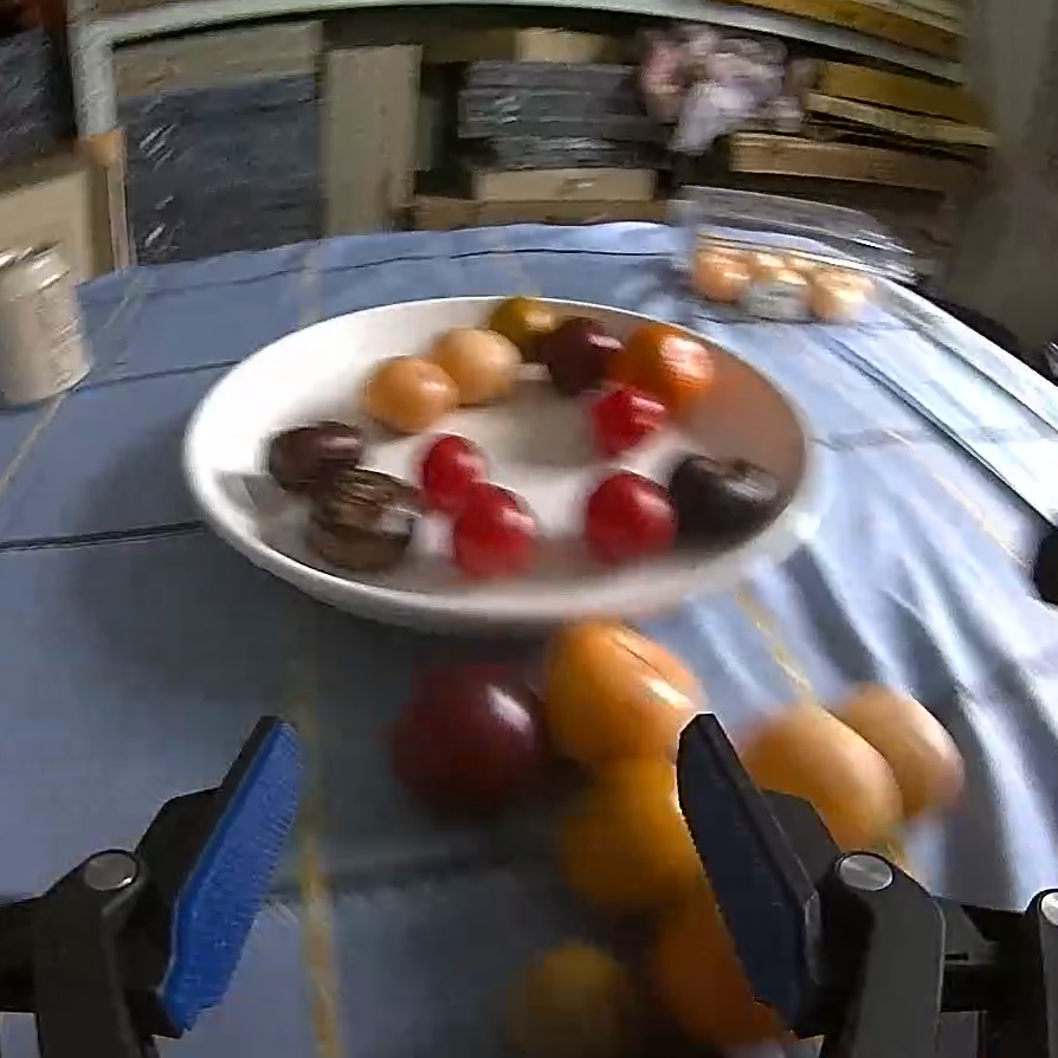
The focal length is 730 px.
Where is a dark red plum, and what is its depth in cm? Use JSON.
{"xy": [471, 737], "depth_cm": 16.8}
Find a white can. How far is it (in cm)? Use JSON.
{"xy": [32, 321], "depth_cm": 34.5}
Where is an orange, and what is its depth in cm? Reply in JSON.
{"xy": [666, 366], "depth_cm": 30.7}
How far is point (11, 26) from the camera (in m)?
0.963
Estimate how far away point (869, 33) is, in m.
1.088
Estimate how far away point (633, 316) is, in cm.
37.2
